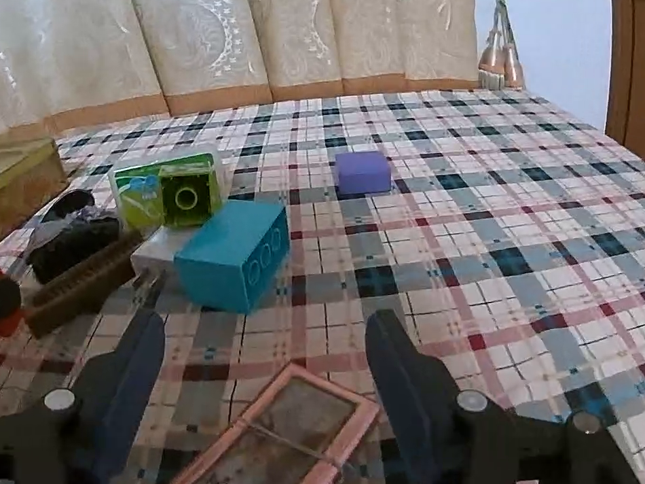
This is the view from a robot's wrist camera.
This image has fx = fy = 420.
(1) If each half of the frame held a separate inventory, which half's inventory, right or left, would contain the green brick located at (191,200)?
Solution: Left.
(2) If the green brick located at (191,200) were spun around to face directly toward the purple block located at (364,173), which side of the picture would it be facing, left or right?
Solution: Right.
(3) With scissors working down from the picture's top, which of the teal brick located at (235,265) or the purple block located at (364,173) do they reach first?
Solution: The purple block.
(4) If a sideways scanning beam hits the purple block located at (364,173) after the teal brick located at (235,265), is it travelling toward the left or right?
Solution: Right.
